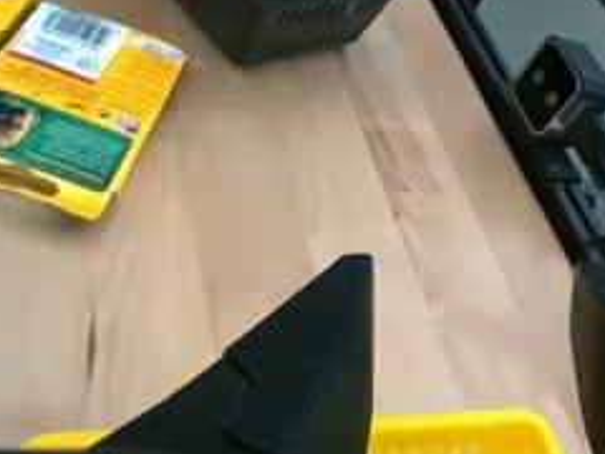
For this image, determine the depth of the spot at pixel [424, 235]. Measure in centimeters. Its depth is about 40.9 cm.
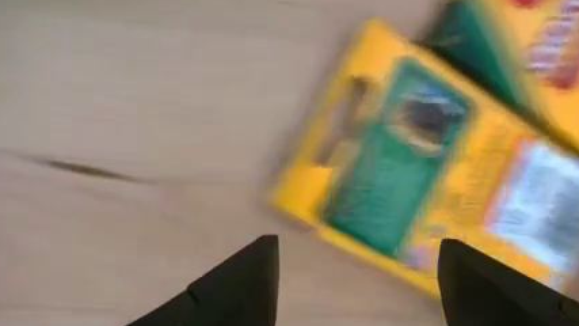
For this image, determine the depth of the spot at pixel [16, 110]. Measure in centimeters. Its depth is about 14.1 cm.
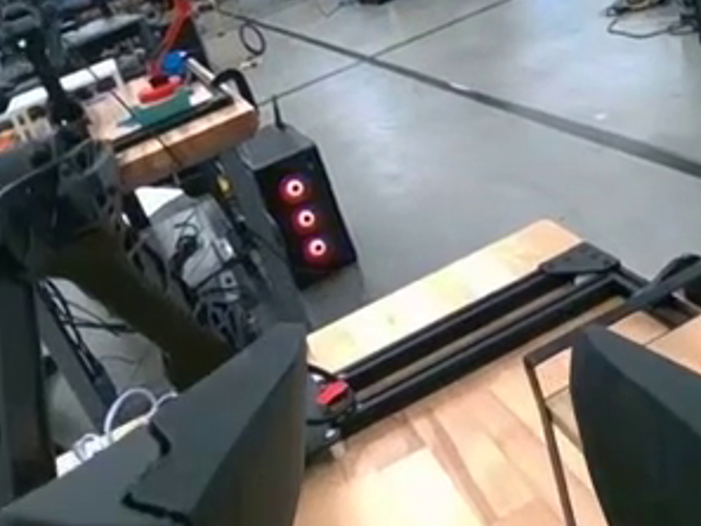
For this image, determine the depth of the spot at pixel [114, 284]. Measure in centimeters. Its depth is about 48.8 cm.
